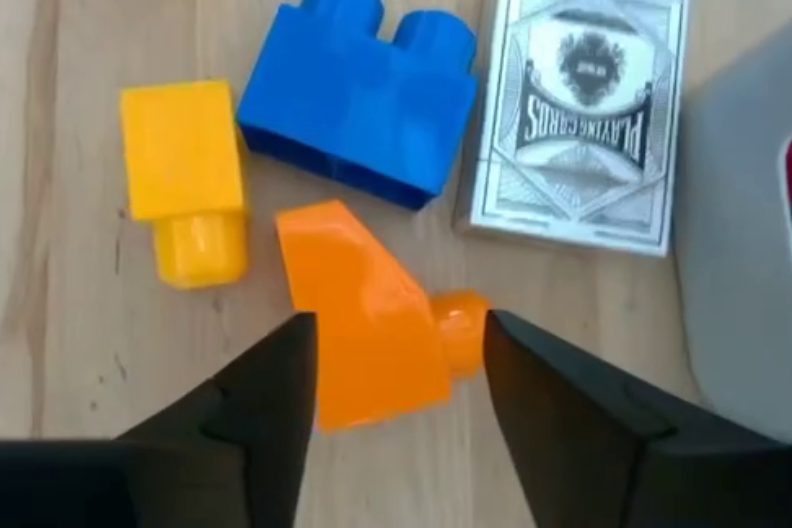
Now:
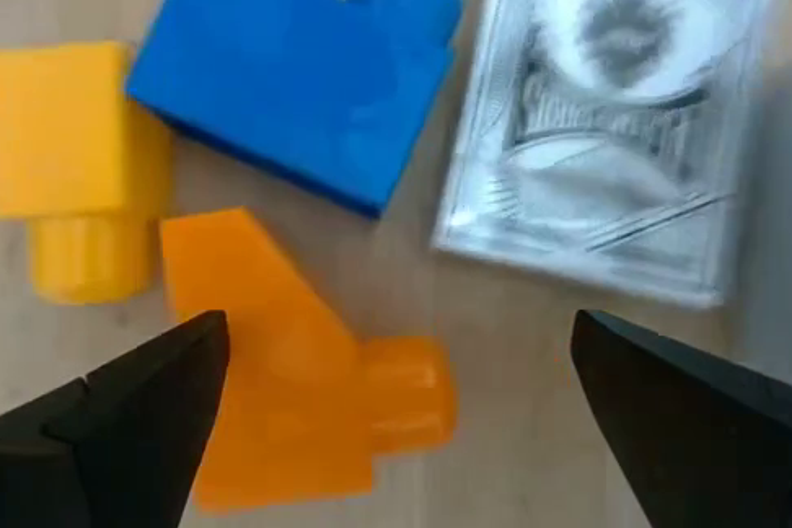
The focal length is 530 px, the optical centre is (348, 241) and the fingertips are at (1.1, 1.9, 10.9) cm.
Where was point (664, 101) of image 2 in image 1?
[622, 111]
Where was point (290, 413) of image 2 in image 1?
[387, 351]
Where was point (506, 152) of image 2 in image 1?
[516, 153]
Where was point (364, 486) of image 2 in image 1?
[442, 397]
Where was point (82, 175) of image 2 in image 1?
[208, 182]
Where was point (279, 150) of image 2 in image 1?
[361, 156]
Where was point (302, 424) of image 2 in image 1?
[396, 359]
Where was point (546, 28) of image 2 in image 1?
[537, 63]
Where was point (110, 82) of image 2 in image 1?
[228, 110]
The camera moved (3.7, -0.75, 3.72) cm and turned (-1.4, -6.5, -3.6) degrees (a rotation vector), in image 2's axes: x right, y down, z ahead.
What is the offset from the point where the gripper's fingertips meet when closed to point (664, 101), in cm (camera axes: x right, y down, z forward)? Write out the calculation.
Match in image 1: (622, 111)
Lens distortion: small
Corrected for the turn = (622, 111) rotated by (1.4, 6.5, 3.6) degrees = (714, 108)
Parallax in x = 714 − 664 = 50 px
Pixels from centre = 714 − 348 = 366 px
Depth = (focal length × move right − pixels from centre × move ahead) ÷ parallax = (530 × 3.7 − 366 × 3.72) ÷ 50 = (1961 − 1361.52) ÷ 50 = 599.48 ÷ 50 = 12.0 cm
Right of the camera = (x − centre x) × depth ÷ focal length = (664 − 348) × 12.0 ÷ 530 = 7.2 cm
Down from the camera = (y − centre y) × depth ÷ focal length = (101 − 241) × 12.0 ÷ 530 = -3.2 cm
From the fingertips = (right, down, depth) − fingertips = (7.2, -3.2, 12.0) − (1.1, 1.9, 10.9) = (6.1, -5.1, 1.1) cm
Between the fingers? no
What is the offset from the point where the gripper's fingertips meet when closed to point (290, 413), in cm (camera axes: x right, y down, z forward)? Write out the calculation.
Match in image 1: (387, 351)
Lens distortion: small
Corrected for the turn = (387, 351) rotated by (1.4, 6.5, 3.6) degrees = (441, 343)
Parallax in x = 441 − 290 = 151 px
Pixels from centre = 441 − 348 = 93 px
Depth = (focal length × move right − pixels from centre × move ahead) ÷ parallax = (530 × 3.7 − 93 × 3.72) ÷ 151 = (1961 − 345.96) ÷ 151 = 1615.04 ÷ 151 = 10.7 cm
Right of the camera = (x − centre x) × depth ÷ focal length = (290 − 348) × 10.7 ÷ 530 = -1.2 cm
Down from the camera = (y − centre y) × depth ÷ focal length = (413 − 241) × 10.7 ÷ 530 = 3.5 cm
From the fingertips = (right, down, depth) − fingertips = (-1.2, 3.5, 10.7) − (1.1, 1.9, 10.9) = (-2.3, 1.6, -0.2) cm
Between the fingers? maybe
